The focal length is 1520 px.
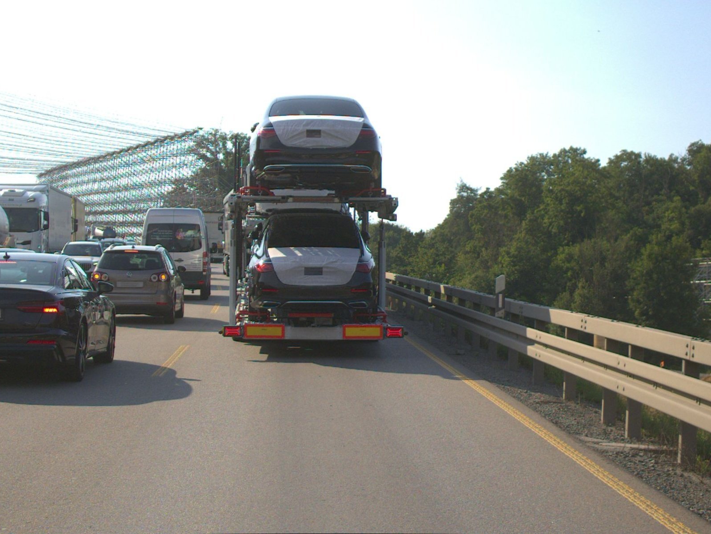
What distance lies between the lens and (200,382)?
17321 mm

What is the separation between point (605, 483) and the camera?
10224 mm

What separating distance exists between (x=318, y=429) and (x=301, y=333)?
7.95m

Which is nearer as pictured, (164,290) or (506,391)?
(506,391)

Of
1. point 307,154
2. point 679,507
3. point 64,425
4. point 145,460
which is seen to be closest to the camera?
point 679,507

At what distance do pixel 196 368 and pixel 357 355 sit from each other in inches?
117

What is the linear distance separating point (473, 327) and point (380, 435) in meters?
13.7

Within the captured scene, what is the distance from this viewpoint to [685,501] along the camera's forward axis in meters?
9.66

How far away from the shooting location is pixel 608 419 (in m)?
14.8

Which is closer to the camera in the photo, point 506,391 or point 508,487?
point 508,487

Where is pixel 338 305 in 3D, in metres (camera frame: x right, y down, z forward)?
(-0.23, 0.53, 20.81)

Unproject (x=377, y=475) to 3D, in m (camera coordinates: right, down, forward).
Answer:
(0.15, 1.39, 10.27)

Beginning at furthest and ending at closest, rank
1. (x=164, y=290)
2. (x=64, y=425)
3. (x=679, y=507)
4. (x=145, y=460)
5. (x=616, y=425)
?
(x=164, y=290)
(x=616, y=425)
(x=64, y=425)
(x=145, y=460)
(x=679, y=507)

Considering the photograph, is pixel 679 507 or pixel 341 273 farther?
pixel 341 273

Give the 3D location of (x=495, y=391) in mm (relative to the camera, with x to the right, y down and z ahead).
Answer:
(1533, 1348, 16686)

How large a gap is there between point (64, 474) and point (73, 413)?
3.86 m

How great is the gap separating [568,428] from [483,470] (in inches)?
112

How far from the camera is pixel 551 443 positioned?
12.2 metres

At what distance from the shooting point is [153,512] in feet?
29.0

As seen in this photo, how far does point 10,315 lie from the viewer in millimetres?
15903

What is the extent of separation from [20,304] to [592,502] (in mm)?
8263

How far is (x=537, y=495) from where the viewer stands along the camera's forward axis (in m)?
9.67

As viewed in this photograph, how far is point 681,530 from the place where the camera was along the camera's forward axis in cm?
852
